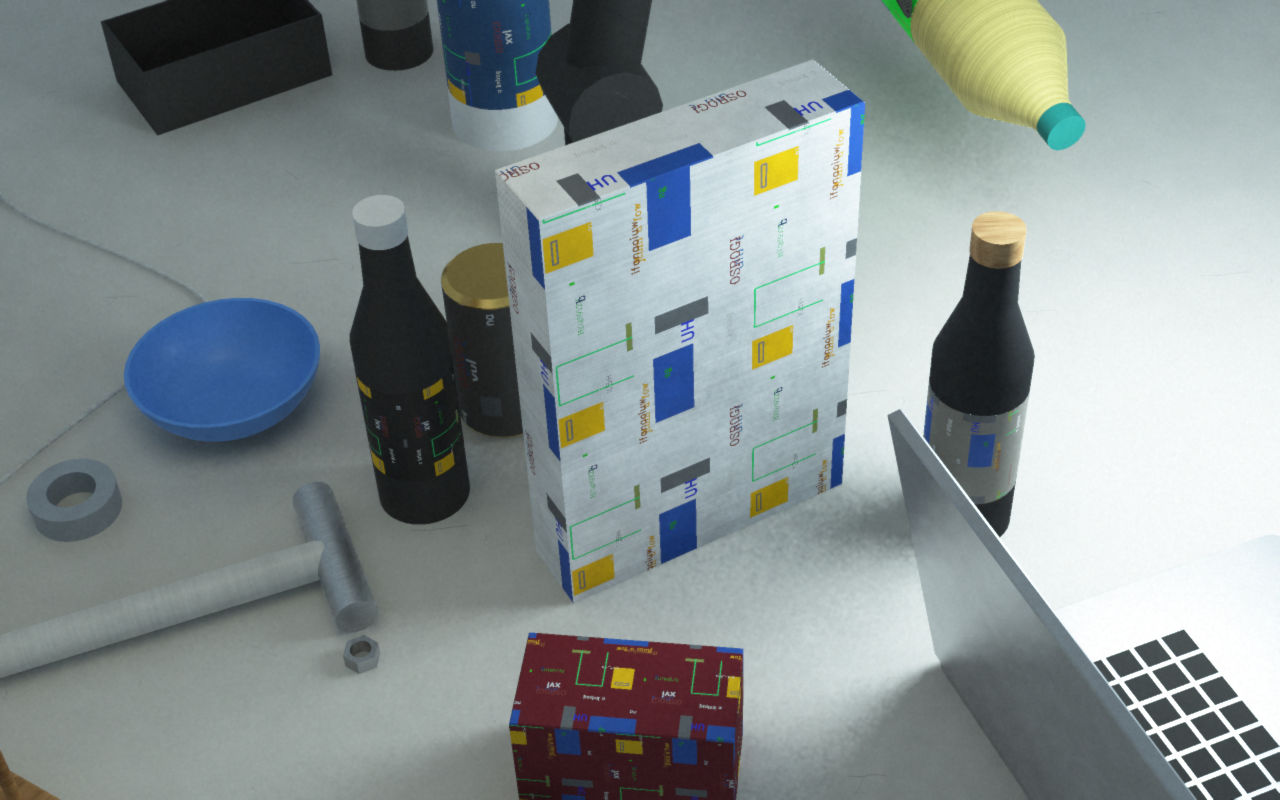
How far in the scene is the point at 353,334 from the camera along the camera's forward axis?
1.091m

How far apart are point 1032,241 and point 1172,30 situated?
33.3 cm

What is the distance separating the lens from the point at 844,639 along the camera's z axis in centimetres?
109.4

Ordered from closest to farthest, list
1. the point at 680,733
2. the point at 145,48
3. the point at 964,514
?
the point at 964,514 → the point at 680,733 → the point at 145,48

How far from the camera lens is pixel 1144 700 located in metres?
1.039

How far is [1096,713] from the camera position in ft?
2.615

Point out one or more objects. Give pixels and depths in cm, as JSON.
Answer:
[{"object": "bottle", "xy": [984, 372], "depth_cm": 104.7}, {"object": "bowl", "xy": [223, 368], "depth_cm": 128.7}]

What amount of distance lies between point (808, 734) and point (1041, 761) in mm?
153

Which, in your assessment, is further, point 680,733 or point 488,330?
point 488,330

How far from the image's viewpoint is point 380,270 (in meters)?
1.051

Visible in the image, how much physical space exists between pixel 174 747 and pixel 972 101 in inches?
28.08

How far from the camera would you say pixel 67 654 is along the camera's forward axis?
109.3cm

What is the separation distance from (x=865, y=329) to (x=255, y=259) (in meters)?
0.466

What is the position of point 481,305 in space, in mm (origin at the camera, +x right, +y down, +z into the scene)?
(-100, -60, 1149)

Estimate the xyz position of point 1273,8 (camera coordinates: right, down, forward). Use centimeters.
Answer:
(55.7, -34.4, 159.6)

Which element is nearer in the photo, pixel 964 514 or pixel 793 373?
pixel 964 514

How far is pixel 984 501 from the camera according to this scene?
111.6cm

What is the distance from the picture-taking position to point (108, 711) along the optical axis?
3.521 feet
